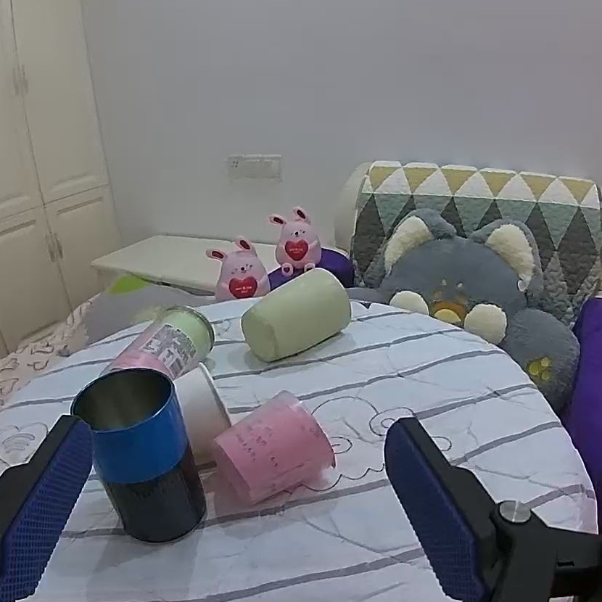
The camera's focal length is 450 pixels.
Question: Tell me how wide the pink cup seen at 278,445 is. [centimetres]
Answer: 7.1 centimetres.

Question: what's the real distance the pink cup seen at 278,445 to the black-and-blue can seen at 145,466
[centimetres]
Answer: 9.0 centimetres.

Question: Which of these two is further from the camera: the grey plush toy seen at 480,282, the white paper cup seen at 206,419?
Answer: The grey plush toy.

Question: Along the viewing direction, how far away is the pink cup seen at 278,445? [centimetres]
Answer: 28.4 centimetres.

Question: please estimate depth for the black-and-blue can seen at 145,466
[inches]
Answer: 9.6 inches.

